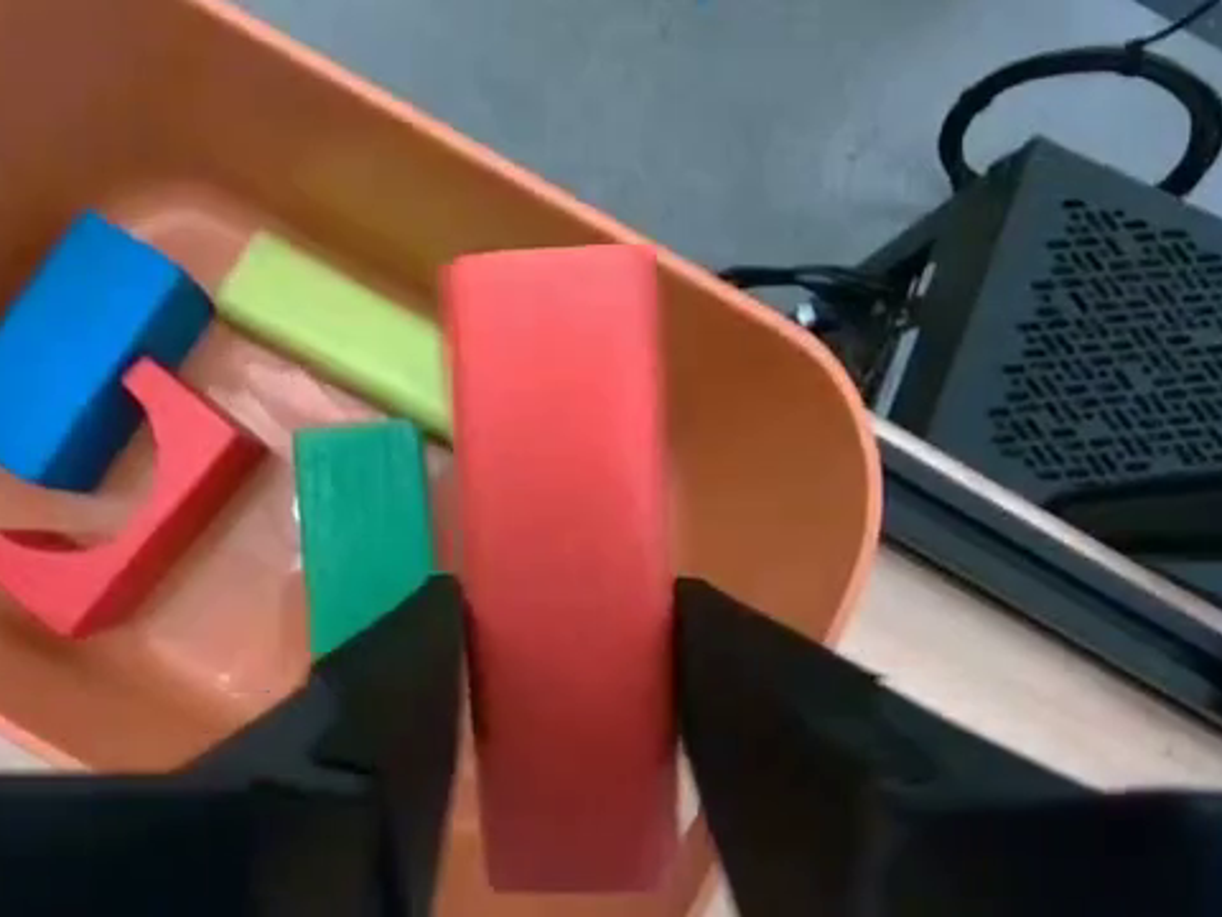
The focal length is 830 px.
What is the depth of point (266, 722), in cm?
6.5
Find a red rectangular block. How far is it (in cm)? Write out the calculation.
Location: (553, 533)
Opposite edges: (462, 577), (671, 565)
Size in the image = √((671 - 462)² + (577 - 565)²) = 209 px
Physical size ≈ 2.4 cm
Depth = focal length · physical size / size in the image = 830 · 2.4 / 209 = 9.5 cm
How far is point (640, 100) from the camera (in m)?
1.052
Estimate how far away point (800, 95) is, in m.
1.067
